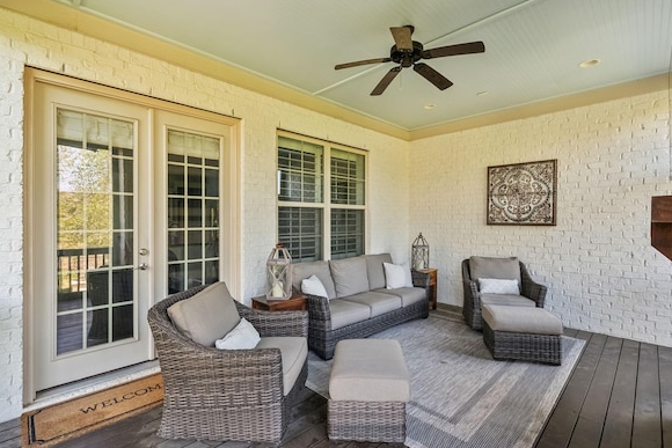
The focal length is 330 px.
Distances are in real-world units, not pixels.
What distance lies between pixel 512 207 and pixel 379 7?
11.1 ft

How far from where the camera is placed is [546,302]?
430 cm

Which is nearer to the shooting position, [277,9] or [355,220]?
[277,9]

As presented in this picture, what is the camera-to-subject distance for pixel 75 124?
2756 mm

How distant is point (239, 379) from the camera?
199 cm

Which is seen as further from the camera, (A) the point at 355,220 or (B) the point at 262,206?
(A) the point at 355,220

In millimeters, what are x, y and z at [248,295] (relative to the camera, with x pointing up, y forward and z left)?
(-819, 3750, 995)

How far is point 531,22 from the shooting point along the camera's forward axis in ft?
8.43

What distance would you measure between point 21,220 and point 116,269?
764 mm

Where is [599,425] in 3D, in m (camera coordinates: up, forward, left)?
(-1.37, 2.16, -1.80)

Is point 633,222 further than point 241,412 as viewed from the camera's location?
Yes

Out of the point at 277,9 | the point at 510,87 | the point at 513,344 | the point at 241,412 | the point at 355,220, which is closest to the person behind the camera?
the point at 241,412

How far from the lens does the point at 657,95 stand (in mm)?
3509

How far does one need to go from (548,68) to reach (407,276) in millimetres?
3019

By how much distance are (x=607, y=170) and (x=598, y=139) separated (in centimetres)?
40

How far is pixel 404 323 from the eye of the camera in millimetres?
4300

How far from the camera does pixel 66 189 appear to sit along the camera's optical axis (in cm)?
271

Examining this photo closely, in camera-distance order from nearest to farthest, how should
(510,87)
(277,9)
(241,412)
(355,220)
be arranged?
(241,412), (277,9), (510,87), (355,220)

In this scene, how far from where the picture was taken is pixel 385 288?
4.58m

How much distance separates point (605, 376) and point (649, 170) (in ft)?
7.78

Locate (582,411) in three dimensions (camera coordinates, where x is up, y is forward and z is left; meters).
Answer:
(-1.37, 2.32, -1.80)

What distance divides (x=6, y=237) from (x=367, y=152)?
14.1ft

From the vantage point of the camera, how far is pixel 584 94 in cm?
388
